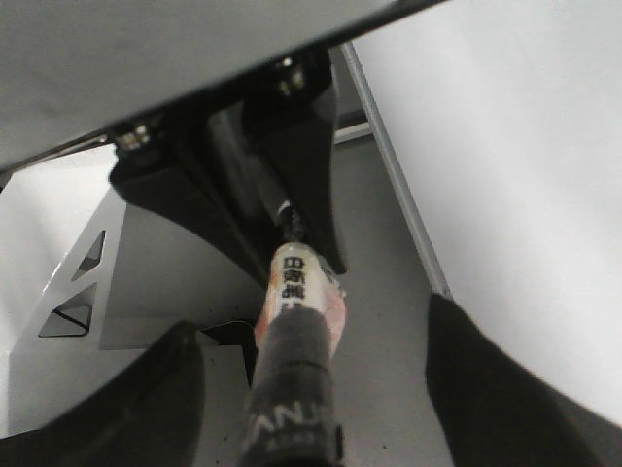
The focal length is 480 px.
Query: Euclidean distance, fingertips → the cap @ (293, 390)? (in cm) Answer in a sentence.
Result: The distance from the fingertips to the cap @ (293, 390) is 2.5 centimeters.
